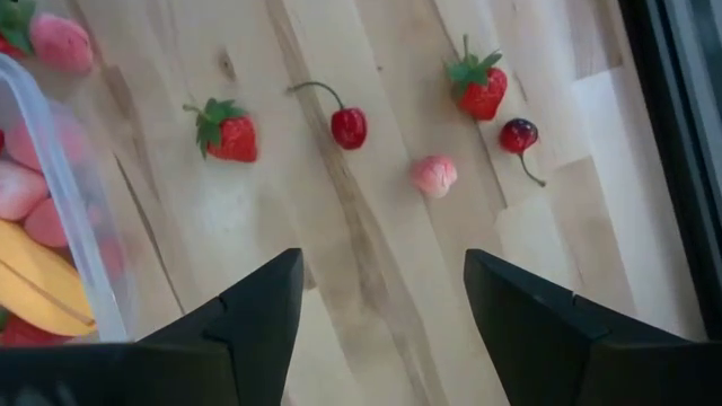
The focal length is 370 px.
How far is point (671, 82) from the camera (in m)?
0.253
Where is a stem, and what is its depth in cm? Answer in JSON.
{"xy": [328, 88], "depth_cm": 23.6}
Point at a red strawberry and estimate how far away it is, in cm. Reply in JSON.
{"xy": [231, 134], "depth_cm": 20.7}
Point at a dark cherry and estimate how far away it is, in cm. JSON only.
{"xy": [518, 135], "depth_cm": 24.2}
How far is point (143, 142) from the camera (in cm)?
22.8
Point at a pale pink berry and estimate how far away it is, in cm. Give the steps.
Location: (434, 174)
Edges: (410, 177), (457, 177)
Apparent span = 457 − 410 = 47 px
Real span ≈ 3.1 cm
Depth = focal length × real span / apparent span = 370 × 3.1 / 47 = 24.4 cm
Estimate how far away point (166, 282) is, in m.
0.234
